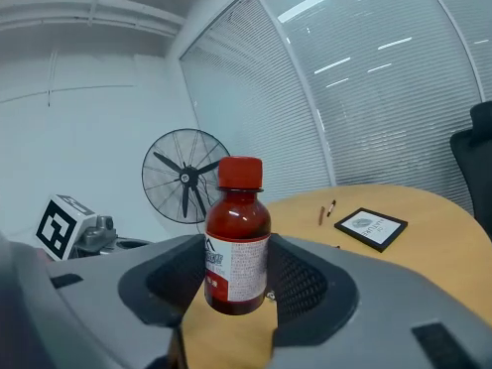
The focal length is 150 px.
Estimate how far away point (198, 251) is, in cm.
9.4
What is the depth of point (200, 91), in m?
1.41
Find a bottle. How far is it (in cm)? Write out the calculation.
Position in the image: (238, 221)
Opposite edges: (205, 233), (268, 238)
Apparent size = sqrt((268 - 205)^2 + (238 - 233)^2) = 63 px
True size ≈ 4.3 cm
Distance from the camera = focal length * true size / apparent size = 150 * 4.3 / 63 = 10.2 cm
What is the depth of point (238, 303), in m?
0.09
